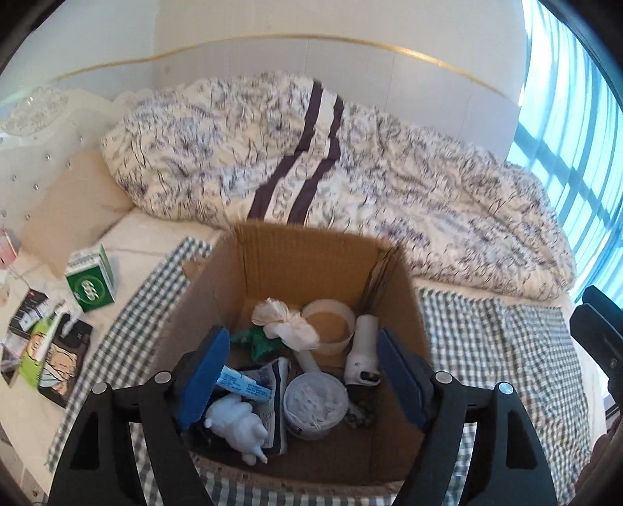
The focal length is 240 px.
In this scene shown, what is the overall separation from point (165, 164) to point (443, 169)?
77.6 cm

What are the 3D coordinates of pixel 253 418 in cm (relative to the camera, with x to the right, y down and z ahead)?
(-4.5, 13.9, 18.6)

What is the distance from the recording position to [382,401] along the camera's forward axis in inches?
9.26

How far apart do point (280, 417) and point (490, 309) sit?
44.2cm

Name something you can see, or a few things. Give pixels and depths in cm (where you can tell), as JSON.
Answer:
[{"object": "cardboard box", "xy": [312, 265], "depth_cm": 31.8}, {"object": "floral quilt", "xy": [389, 175], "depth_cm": 60.9}, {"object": "white lace cloth", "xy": [286, 325]}, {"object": "green carton", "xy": [92, 280]}, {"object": "soft woven gingham cloth", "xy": [506, 350]}]

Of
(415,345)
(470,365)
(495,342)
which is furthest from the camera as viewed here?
(495,342)

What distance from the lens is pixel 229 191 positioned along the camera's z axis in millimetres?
463

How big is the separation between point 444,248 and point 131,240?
2.263 feet

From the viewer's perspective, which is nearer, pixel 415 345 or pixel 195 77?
pixel 415 345

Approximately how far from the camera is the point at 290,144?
1.934ft

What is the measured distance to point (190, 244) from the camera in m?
0.457

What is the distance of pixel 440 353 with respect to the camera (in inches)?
12.66

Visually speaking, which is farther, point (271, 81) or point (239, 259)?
point (271, 81)

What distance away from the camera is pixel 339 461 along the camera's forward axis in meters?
0.205

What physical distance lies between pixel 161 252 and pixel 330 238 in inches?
14.15

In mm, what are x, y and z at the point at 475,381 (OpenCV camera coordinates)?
(280, 184, 279)

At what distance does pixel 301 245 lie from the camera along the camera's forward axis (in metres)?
0.300

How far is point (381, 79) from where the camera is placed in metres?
0.767
